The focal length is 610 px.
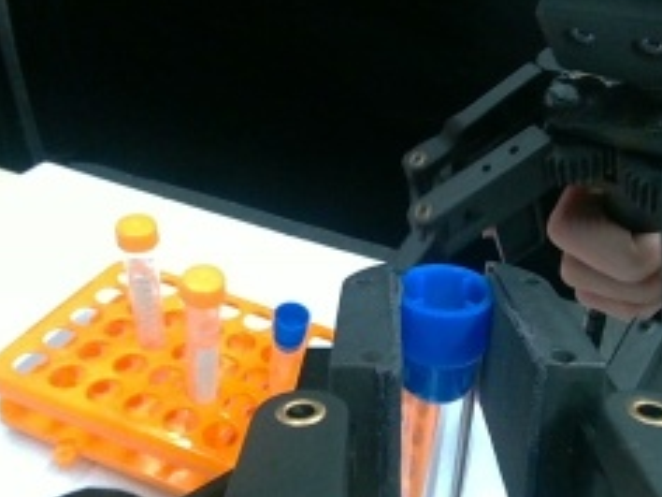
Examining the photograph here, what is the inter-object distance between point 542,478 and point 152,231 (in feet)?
0.88

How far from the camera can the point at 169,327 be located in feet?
1.23

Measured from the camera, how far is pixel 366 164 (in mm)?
1235

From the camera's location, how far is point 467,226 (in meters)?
0.19

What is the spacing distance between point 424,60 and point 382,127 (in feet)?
0.49

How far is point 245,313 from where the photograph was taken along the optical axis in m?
0.40

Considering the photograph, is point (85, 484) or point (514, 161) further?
point (85, 484)

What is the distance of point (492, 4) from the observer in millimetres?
1027

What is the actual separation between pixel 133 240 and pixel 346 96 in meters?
0.92

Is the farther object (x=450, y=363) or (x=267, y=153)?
(x=267, y=153)

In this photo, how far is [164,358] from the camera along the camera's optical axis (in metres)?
0.35

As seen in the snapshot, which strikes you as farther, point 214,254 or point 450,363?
point 214,254

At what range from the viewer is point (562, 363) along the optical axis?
2.76 inches

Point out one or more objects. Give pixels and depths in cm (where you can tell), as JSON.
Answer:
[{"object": "orange rack", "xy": [74, 391], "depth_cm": 32.4}, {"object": "clear tube", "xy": [436, 456]}]

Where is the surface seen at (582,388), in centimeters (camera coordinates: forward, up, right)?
(7.1, -1.7, 3.1)

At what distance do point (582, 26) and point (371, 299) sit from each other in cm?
12.3

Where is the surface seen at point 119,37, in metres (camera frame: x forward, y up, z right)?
(1.271, 0.418, -0.418)

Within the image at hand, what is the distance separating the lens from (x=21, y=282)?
46.1 centimetres
